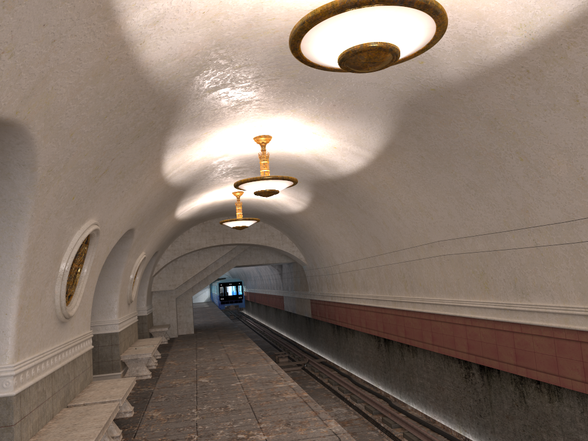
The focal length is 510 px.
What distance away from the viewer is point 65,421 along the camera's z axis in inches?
203

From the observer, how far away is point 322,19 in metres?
2.94

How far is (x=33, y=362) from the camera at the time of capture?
481 centimetres

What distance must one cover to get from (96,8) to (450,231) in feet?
19.8

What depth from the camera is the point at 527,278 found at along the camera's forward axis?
6267 mm

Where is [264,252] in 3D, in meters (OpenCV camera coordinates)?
(-1.16, 1.27, 19.94)

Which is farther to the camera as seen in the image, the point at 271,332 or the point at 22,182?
the point at 271,332

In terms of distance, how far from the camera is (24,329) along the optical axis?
4595 millimetres

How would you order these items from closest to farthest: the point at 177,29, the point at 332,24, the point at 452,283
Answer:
the point at 332,24 < the point at 177,29 < the point at 452,283

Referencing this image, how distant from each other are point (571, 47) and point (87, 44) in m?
3.58

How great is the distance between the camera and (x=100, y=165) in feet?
16.8

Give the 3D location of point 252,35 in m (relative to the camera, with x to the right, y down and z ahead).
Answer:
(-0.37, -1.65, 4.56)

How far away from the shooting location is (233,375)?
9.76m

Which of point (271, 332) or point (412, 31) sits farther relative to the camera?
point (271, 332)

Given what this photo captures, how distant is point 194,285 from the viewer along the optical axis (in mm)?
19284

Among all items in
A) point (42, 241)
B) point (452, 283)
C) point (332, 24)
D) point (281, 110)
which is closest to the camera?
point (332, 24)

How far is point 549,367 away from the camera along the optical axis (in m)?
6.01

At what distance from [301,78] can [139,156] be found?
6.96 feet

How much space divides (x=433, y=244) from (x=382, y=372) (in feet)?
15.4

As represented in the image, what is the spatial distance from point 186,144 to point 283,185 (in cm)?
162

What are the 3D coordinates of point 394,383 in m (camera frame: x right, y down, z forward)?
(2.20, 3.56, 11.11)

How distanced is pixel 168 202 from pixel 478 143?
6.34 meters
